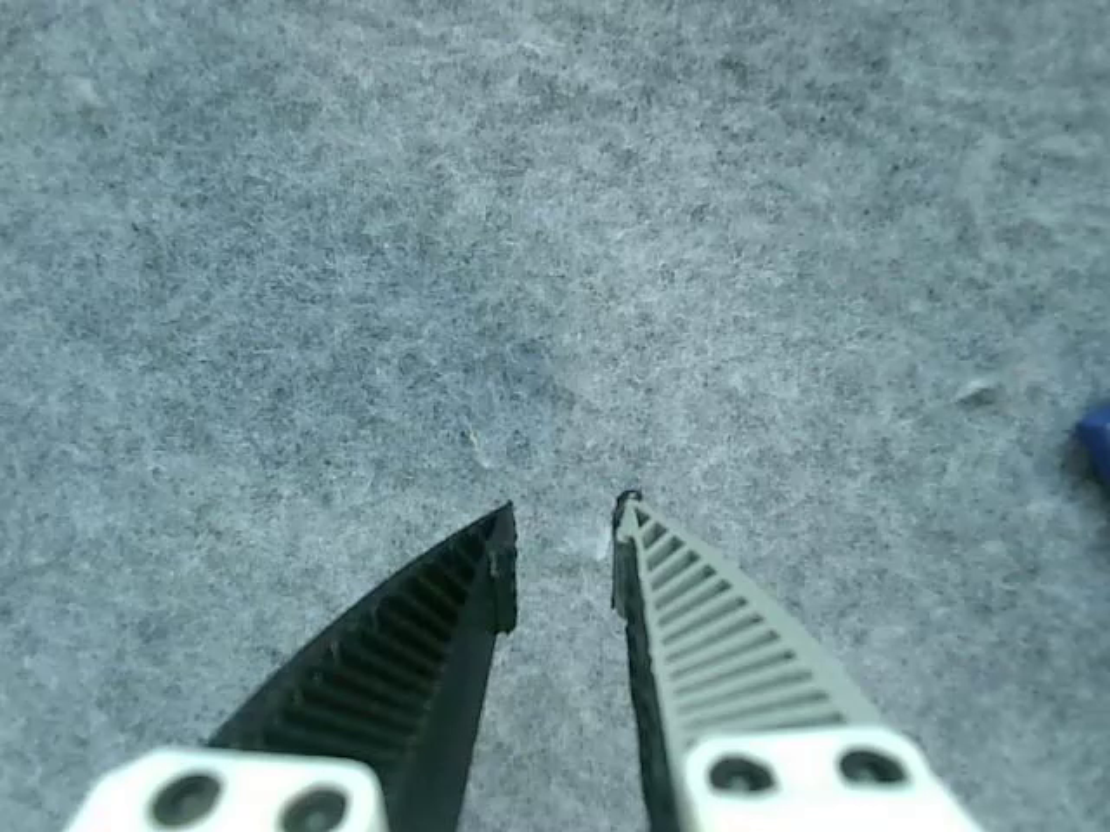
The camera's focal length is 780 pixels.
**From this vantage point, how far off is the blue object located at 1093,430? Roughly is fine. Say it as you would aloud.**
one hundred thirty-nine millimetres

